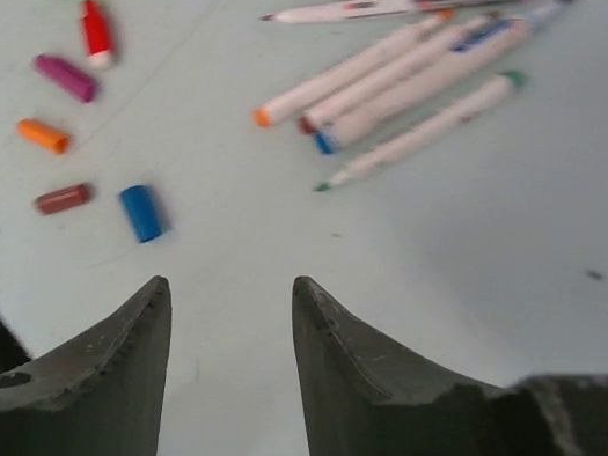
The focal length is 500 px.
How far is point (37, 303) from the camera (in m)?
0.309
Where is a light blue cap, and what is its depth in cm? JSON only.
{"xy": [140, 211], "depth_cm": 28.2}
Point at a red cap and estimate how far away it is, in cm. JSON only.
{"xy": [97, 34], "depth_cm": 28.8}
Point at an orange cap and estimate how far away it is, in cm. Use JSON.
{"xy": [44, 135], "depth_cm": 29.8}
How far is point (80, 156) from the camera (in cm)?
30.2
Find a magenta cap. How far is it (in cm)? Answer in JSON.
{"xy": [66, 78], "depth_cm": 29.5}
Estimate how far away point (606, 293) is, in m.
0.242
